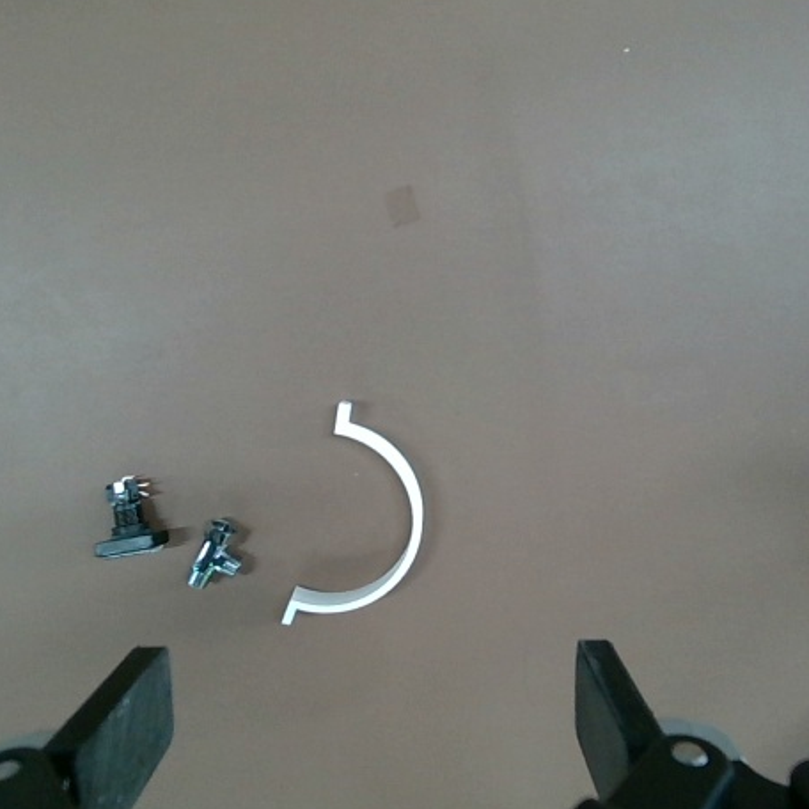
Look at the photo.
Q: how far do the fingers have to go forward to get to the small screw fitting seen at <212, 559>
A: 403 mm
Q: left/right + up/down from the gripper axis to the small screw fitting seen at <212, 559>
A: 166 mm left, 108 mm down
